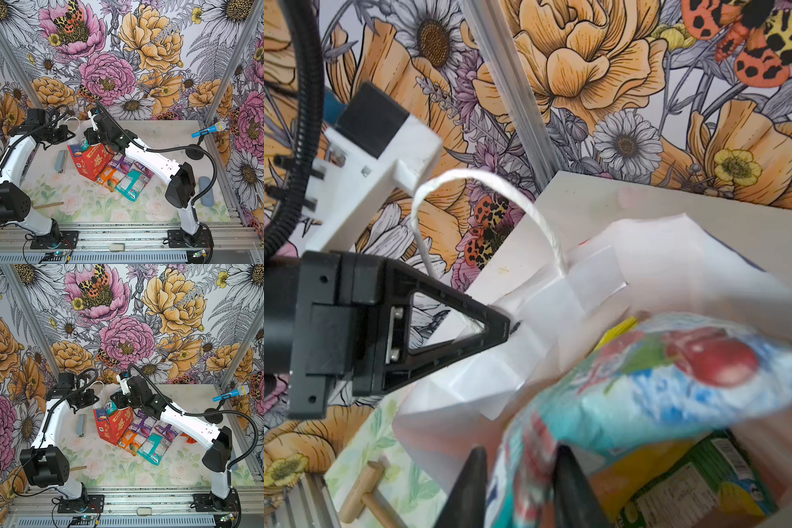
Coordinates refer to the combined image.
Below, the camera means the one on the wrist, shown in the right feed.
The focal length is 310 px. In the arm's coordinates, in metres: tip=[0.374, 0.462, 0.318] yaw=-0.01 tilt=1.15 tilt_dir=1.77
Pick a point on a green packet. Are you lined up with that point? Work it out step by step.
Green packet: at (700, 482)
Spot straight below the gripper: (515, 464)
Error right in the image ≈ 0.061 m
Error up in the image ≈ 0.015 m (measured parallel to the ground, though from here the point appears below the landing spot)
Image right, in the arm's axes = (cos(yaw), sin(yaw)) = (cos(-0.01), sin(-0.01)) = (1.000, -0.010)
Image up, in the arm's axes = (-sin(yaw), cos(yaw)) = (0.010, 1.000)
Move = error right × image right + error up × image up = 0.061 × (1.000, -0.010) + 0.015 × (0.010, 1.000) = (0.061, 0.014) m
Goal = tip + move = (0.374, 0.462) + (0.061, 0.014) = (0.435, 0.476) m
Distance to move = √(0.061² + 0.014²) = 0.063 m
Lined up (within 0.02 m)? 0.063 ≥ 0.02, so no
